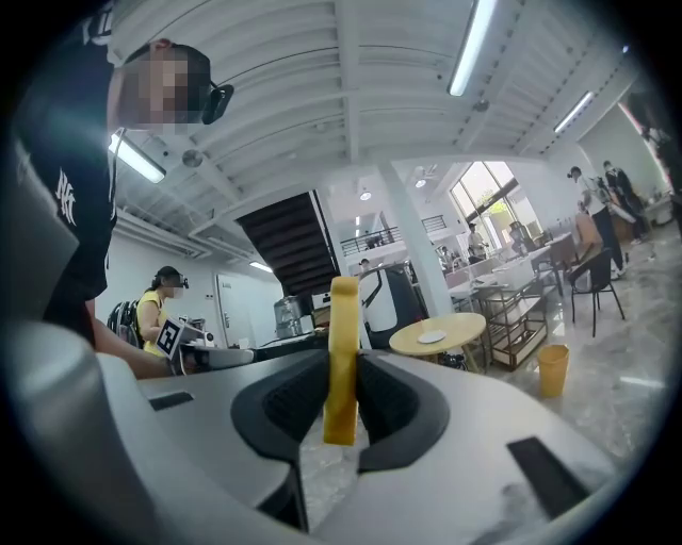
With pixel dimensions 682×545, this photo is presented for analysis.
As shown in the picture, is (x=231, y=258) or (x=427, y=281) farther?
(x=231, y=258)

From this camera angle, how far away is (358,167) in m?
1.88

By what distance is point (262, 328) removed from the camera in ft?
14.04

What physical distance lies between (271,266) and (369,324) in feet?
7.25

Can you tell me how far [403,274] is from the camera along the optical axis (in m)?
2.01

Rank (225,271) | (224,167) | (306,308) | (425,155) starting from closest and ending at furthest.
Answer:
(224,167), (425,155), (306,308), (225,271)

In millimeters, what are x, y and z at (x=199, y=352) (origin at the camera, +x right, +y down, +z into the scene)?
(-234, 135, 200)

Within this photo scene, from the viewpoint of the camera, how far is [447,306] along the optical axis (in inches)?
58.37

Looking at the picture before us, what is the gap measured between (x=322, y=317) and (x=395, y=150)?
2.61 m

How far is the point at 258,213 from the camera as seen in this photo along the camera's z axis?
93.32 inches

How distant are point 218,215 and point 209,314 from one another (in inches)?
80.47

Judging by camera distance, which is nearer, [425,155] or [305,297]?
[425,155]

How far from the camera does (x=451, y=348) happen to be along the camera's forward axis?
597mm

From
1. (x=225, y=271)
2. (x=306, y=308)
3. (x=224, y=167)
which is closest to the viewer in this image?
(x=224, y=167)

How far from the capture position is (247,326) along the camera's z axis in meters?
3.70

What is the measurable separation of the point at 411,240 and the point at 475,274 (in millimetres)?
1083

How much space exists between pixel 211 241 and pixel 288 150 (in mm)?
2023

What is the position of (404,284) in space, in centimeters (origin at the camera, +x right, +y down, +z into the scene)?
(81.7, 16.5, 197.6)

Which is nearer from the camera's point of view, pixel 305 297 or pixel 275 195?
pixel 275 195

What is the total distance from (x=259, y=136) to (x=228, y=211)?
3.657ft

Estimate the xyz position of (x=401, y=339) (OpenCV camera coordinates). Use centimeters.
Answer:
(37.7, 41.8, 92.3)

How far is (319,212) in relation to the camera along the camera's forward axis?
2.57 metres

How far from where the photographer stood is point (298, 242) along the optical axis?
9.604 ft
